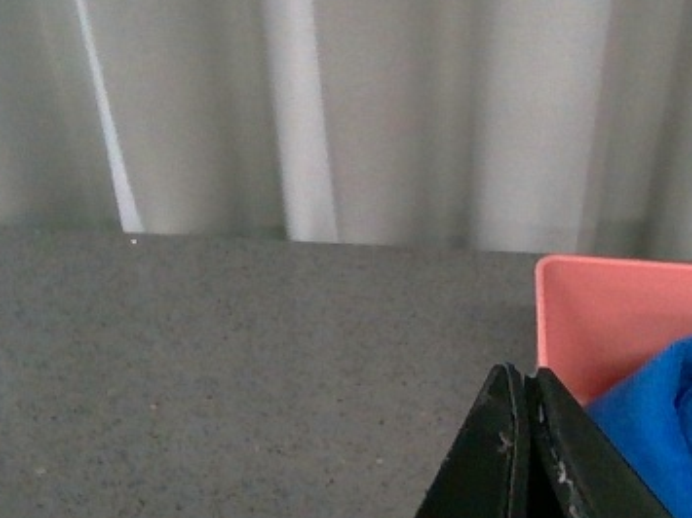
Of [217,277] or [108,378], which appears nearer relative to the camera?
[108,378]

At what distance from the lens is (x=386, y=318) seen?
1.879 feet

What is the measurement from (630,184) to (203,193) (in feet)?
1.168

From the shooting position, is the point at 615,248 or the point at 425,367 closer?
the point at 425,367

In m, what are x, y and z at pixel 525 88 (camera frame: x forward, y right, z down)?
(0.552, 0.131, -0.125)

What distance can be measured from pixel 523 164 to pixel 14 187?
43.0 centimetres

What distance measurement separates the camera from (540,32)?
1.708 ft

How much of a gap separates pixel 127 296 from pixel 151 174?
0.103 m

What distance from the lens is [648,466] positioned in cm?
34.6

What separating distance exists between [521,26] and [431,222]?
0.196 m

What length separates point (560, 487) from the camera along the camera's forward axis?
0.246ft

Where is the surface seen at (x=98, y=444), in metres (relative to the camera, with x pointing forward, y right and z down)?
(0.490, -0.146, 0.111)

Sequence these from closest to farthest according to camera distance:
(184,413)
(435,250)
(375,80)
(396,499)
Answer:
(396,499) < (184,413) < (375,80) < (435,250)

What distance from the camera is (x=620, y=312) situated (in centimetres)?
45.2

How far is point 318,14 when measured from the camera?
52.8 cm

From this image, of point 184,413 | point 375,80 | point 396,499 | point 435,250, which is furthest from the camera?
point 435,250

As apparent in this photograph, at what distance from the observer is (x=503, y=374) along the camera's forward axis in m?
0.096

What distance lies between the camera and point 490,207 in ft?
2.069

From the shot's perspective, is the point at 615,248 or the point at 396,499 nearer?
the point at 396,499

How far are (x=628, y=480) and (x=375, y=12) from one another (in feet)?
1.650

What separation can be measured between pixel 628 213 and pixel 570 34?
0.603 ft

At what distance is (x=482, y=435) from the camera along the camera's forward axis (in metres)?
0.084

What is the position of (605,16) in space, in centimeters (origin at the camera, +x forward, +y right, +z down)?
(49.4, 17.3, -16.2)
